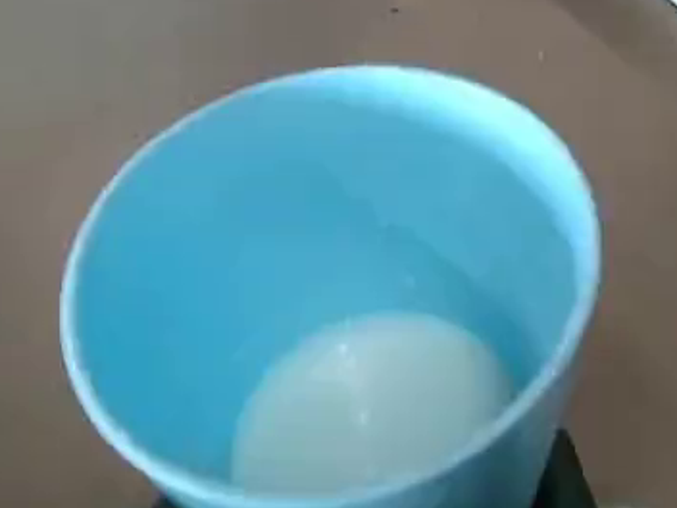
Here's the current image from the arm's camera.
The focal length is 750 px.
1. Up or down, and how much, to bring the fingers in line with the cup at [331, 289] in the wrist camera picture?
Moving 0.034 m up aligns it.
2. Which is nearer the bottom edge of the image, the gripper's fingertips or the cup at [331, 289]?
The gripper's fingertips are closer to the bottom edge than the cup at [331, 289].
